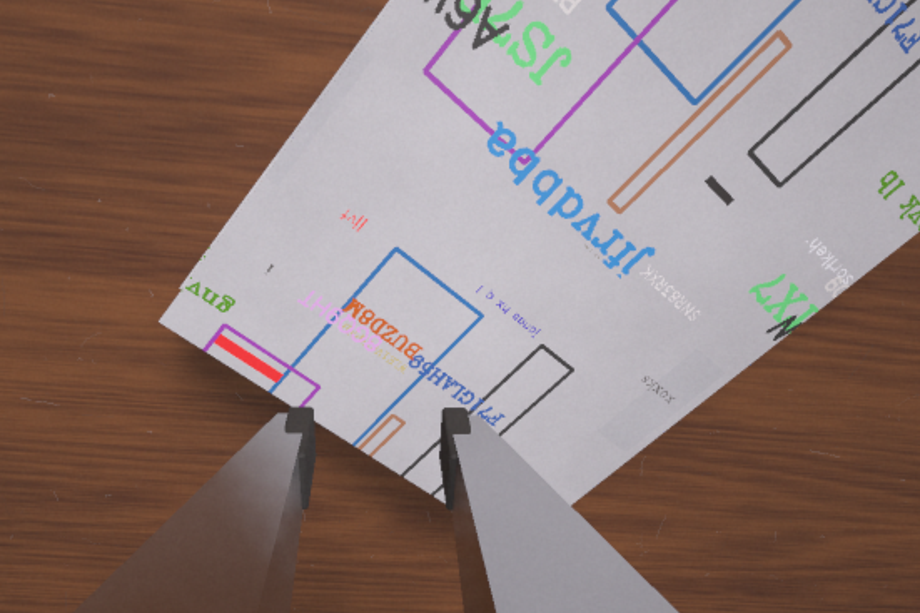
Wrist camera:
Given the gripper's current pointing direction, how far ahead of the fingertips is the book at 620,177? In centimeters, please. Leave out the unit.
5.6
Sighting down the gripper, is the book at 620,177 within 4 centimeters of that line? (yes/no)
No.
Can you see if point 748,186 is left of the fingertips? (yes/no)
No.
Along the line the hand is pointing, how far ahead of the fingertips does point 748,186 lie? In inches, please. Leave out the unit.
2.2
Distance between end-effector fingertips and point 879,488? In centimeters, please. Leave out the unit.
24.1
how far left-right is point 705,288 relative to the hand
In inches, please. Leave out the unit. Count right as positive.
3.8
